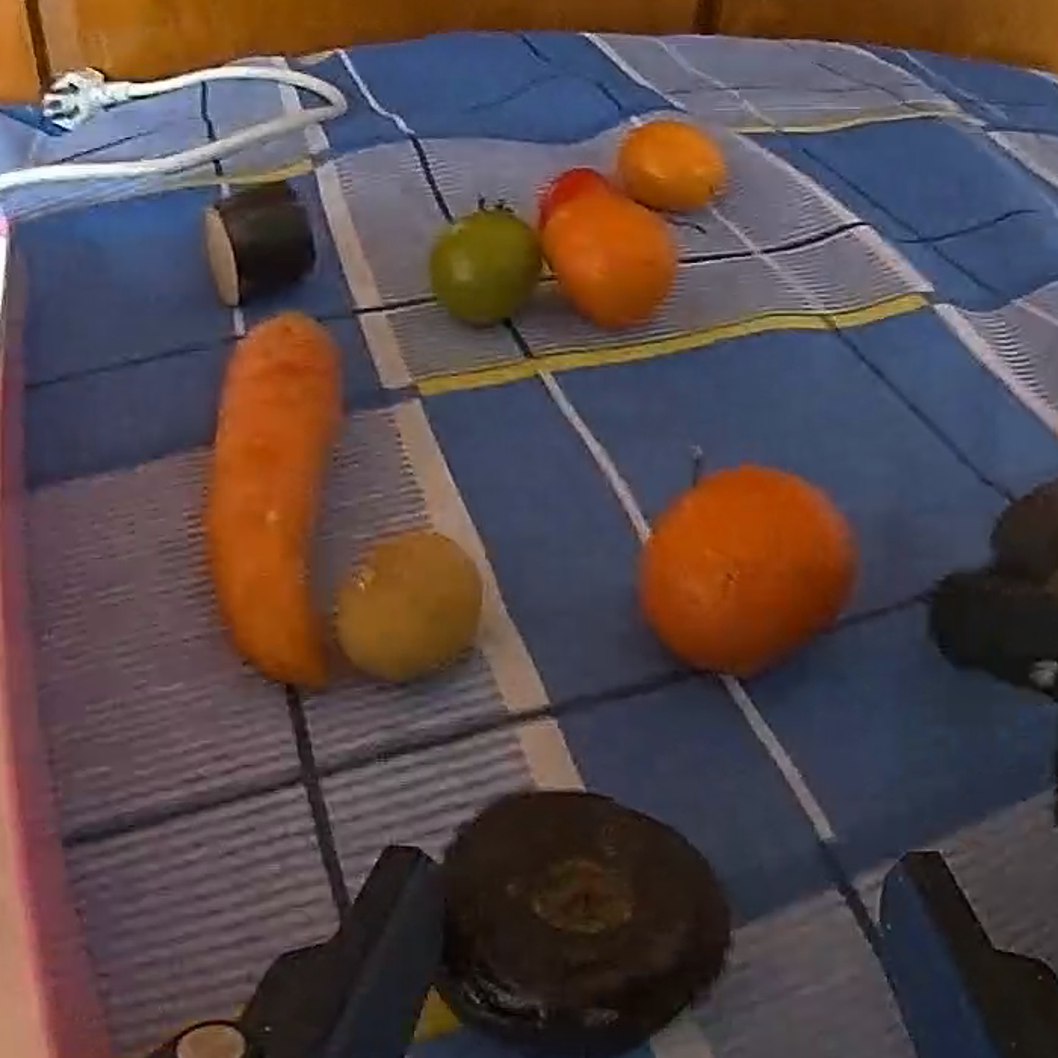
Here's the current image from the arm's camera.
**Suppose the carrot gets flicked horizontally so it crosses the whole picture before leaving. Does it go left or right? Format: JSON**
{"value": "right"}

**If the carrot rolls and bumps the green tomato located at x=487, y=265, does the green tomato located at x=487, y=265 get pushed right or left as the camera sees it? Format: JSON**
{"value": "right"}

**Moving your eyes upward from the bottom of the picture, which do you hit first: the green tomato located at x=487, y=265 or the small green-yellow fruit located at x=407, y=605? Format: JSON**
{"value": "the small green-yellow fruit"}

